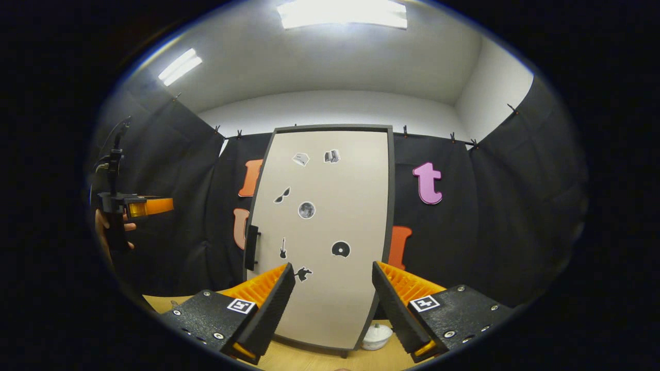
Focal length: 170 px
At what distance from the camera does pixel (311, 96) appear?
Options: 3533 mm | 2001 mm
2001 mm
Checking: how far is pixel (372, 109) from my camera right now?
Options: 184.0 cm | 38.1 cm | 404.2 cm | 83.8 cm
184.0 cm
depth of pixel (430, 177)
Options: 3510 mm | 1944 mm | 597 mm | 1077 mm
1077 mm
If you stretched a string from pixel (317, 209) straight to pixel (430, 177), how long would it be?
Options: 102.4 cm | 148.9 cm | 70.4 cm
102.4 cm
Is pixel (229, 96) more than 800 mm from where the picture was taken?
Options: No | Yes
Yes
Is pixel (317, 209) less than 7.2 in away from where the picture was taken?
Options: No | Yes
No
